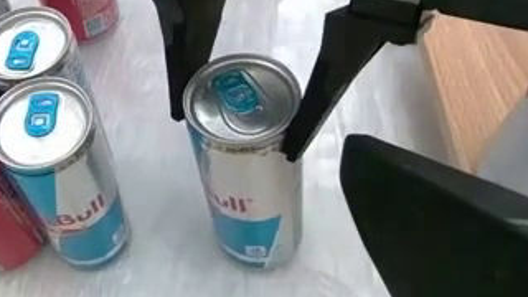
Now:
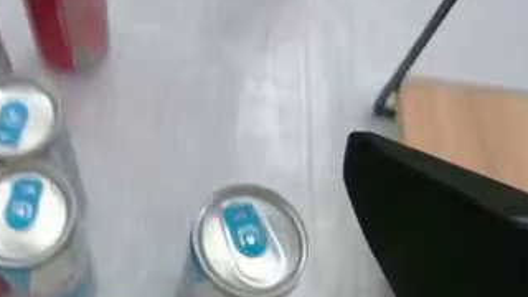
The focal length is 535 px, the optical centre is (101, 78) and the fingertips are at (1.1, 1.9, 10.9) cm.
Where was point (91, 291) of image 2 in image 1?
[124, 233]
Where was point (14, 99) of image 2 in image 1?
[24, 29]
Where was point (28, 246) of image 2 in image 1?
[50, 151]
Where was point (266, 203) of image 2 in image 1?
[254, 65]
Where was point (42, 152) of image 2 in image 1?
[55, 70]
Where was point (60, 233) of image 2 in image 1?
[79, 136]
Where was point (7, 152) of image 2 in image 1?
[21, 74]
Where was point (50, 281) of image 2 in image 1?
[77, 196]
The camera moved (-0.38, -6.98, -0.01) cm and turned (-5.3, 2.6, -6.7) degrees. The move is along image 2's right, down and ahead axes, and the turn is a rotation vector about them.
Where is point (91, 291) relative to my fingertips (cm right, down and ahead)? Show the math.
In image 1: (124, 233)
Lens distortion: small
Without the rotation = (124, 233) rotated by (5.3, -2.6, 6.7) degrees = (85, 181)
Shift in y = 181 - 291 = -110 px
Pixels from centre = 181 - 78 = 103 px
Depth = (focal length * move down - pixels from centre * move ahead) / shift = (535 * (-6.98) - 103 * (-0.01)) / (-110) = (-3734.3 - (-1.03)) / (-110) = -3733.27 / (-110) = 33.9 cm
Right of the camera = (x - centre x) * depth / focal length = (91 - 101) * 33.9 / 535 = -0.6 cm
Down from the camera = (y - centre y) * depth / focal length = (291 - 78) * 33.9 / 535 = 13.5 cm
From the fingertips = (right, down, depth) - fingertips = (-0.6, 13.5, 33.9) - (1.1, 1.9, 10.9) = (-1.7, 11.6, 23.0) cm
Between the fingers? no
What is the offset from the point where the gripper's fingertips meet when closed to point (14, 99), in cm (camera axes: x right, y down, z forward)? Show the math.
In image 1: (24, 29)
Lens distortion: small
Without the rotation = (24, 29) rotated by (5.3, -2.6, 6.7) degrees = (7, -32)
Shift in y = -32 - 99 = -131 px
Pixels from centre = -32 - 78 = -110 px
Depth = (focal length * move down - pixels from centre * move ahead) / shift = (535 * (-6.98) - (-110) * (-0.01)) / (-131) = (-3734.3 - 1.1) / (-131) = -3735.4 / (-131) = 28.5 cm
Right of the camera = (x - centre x) * depth / focal length = (14 - 101) * 28.5 / 535 = -4.6 cm
Down from the camera = (y - centre y) * depth / focal length = (99 - 78) * 28.5 / 535 = 1.1 cm
From the fingertips = (right, down, depth) - fingertips = (-4.6, 1.1, 28.5) - (1.1, 1.9, 10.9) = (-5.7, -0.8, 17.6) cm
Between the fingers? no
